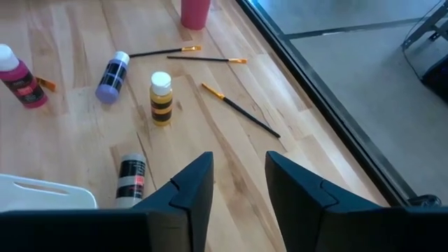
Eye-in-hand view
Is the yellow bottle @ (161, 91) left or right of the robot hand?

For the yellow bottle @ (161, 91), it's left.

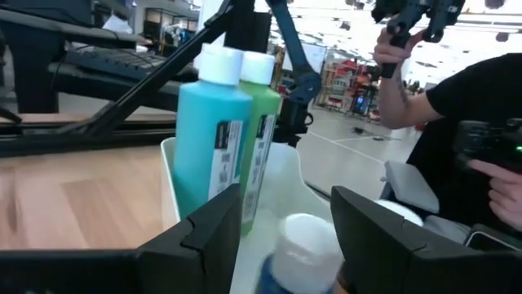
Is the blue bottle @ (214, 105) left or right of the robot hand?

For the blue bottle @ (214, 105), it's left.

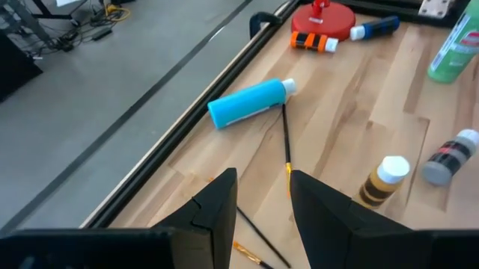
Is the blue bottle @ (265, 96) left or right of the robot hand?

For the blue bottle @ (265, 96), it's right.

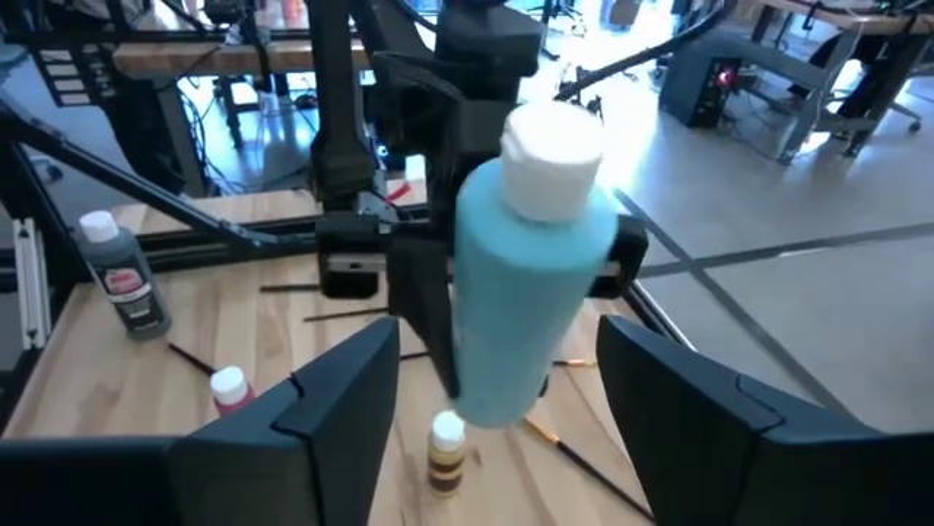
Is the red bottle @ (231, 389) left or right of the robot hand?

For the red bottle @ (231, 389), it's left.

